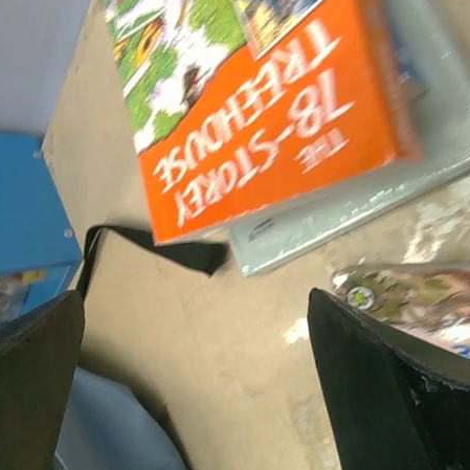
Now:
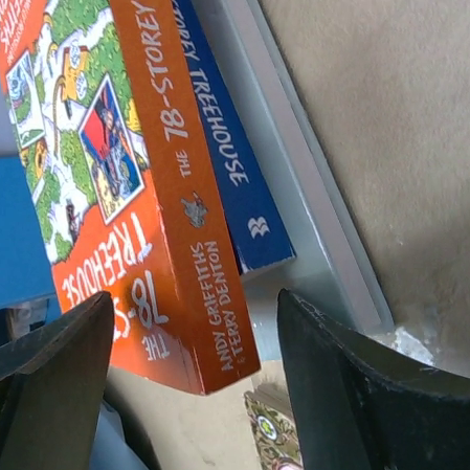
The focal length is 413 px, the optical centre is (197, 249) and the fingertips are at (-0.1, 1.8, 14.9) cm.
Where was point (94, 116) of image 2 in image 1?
out of view
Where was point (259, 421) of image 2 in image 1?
[350, 295]
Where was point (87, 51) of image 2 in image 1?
out of view
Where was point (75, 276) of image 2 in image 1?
[183, 146]
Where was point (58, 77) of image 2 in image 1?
out of view
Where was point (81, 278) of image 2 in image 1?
[193, 144]
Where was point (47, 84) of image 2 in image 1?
out of view
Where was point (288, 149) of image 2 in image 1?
out of view
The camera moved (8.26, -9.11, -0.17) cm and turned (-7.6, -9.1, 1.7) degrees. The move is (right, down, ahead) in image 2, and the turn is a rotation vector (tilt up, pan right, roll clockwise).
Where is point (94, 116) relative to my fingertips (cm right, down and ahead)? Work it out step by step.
Same point in image 1: out of view, so can't triangulate
Depth ≈ 14.2 cm
Right of the camera = (x - centre x) · depth / focal length = (94 - 197) · 14.2 / 413 = -3.5 cm
Down from the camera = (y - centre y) · depth / focal length = (116 - 249) · 14.2 / 413 = -4.6 cm
From the fingertips = (right, down, depth) - fingertips = (-3.5, -4.6, 14.2) - (-0.1, 1.8, 14.9) = (-3.4, -6.4, -0.7) cm
Between the fingers? no
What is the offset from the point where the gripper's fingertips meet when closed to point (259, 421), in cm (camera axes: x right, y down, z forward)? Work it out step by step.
Same point in image 1: (350, 295)
Lens distortion: small
Corrected for the turn = (350, 295) rotated by (7.6, 9.1, -1.7) degrees = (430, 235)
Parallax in y = 235 - 421 = -186 px
Pixels from centre = 235 - 249 = -14 px
Depth = (focal length · move down - pixels from centre · move ahead) / parallax = (413 · (-9.11) - (-14) · (-0.17)) / (-186) = (-3762.43 - 2.38) / (-186) = -3764.81 / (-186) = 20.2 cm
Right of the camera = (x - centre x) · depth / focal length = (259 - 197) · 20.2 / 413 = 3.0 cm
Down from the camera = (y - centre y) · depth / focal length = (421 - 249) · 20.2 / 413 = 8.4 cm
From the fingertips = (right, down, depth) - fingertips = (3.0, 8.4, 20.2) - (-0.1, 1.8, 14.9) = (3.1, 6.6, 5.3) cm
Between the fingers? no
